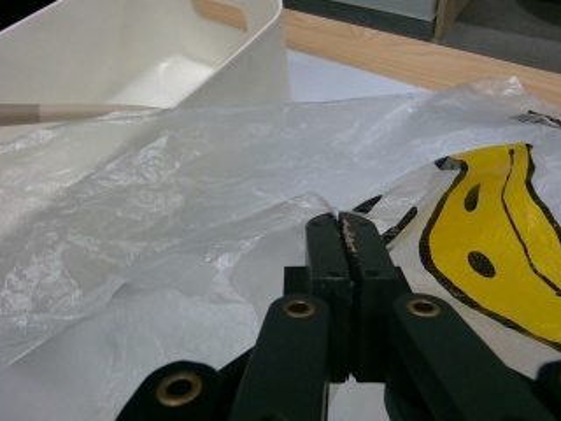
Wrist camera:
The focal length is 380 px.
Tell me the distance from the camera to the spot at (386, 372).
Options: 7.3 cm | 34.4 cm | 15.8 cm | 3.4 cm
7.3 cm
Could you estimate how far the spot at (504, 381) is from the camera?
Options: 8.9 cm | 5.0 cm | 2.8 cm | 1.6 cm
5.0 cm
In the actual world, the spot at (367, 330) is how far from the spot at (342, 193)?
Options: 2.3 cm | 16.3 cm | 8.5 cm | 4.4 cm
16.3 cm
